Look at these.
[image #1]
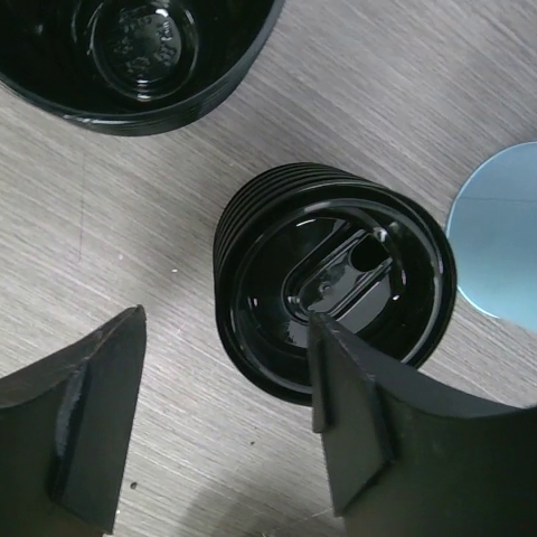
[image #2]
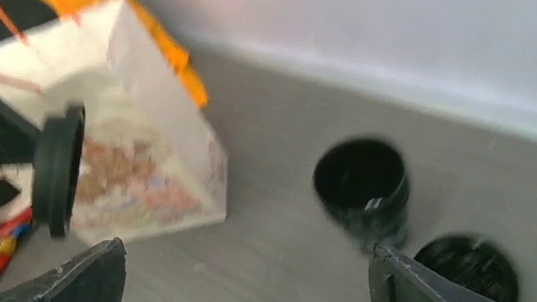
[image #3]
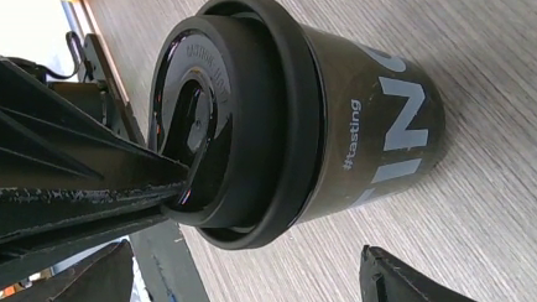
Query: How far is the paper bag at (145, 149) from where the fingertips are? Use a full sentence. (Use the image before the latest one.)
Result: Measured at the fingertips, my distance to the paper bag at (145, 149) is 41 cm.
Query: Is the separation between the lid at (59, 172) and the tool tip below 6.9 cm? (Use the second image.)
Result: No.
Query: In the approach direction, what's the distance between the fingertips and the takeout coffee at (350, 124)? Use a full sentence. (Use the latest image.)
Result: Projected onto the approach axis, the distance from the fingertips to the takeout coffee at (350, 124) comes to 4 cm.
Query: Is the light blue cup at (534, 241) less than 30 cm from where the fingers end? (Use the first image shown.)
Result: Yes.
